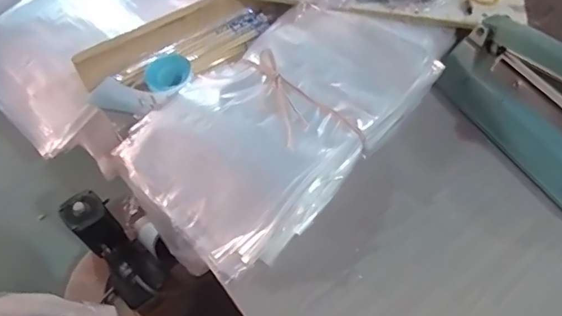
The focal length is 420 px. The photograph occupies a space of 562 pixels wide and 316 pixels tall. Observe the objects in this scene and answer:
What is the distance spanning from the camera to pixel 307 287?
458 millimetres

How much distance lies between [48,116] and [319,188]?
601 millimetres

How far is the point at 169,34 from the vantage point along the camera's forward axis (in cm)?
63.2

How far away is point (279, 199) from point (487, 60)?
33.0cm

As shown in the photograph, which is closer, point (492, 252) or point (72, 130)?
point (492, 252)

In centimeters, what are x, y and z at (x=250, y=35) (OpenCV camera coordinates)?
(-4.5, -18.8, 67.0)

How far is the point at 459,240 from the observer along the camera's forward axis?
486 mm

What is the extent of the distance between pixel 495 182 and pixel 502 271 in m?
0.121

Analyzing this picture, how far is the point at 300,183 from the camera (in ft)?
1.533

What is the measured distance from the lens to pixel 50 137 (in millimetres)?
812

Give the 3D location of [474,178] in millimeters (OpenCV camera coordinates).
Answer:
(252, 26, 532)

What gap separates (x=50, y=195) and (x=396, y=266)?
38.69 inches

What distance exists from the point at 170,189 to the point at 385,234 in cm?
26.3

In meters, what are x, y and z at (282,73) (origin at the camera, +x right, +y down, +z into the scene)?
(0.004, -0.109, 0.561)

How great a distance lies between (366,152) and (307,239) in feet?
0.490

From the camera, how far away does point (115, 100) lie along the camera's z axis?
23.97 inches

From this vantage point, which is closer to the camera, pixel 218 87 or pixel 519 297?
pixel 519 297

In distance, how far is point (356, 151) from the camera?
1.708 ft

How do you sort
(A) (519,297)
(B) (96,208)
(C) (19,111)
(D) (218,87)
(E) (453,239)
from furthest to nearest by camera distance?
(C) (19,111)
(B) (96,208)
(D) (218,87)
(E) (453,239)
(A) (519,297)

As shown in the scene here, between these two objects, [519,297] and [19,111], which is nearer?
[519,297]

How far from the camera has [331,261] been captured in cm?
47.7

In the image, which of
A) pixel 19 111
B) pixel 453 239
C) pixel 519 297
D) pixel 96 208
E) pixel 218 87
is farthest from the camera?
pixel 19 111

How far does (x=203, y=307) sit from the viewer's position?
0.863 meters
